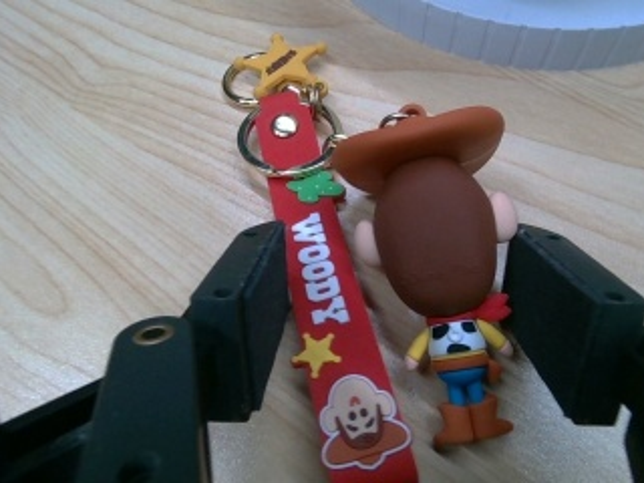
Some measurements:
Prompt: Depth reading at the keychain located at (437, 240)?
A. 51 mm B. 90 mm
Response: B

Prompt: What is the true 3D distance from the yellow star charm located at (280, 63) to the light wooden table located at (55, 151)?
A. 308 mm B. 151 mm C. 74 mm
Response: C

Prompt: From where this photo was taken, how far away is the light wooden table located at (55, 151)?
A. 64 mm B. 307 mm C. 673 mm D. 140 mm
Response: D

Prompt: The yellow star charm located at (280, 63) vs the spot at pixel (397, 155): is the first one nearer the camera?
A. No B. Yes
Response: A

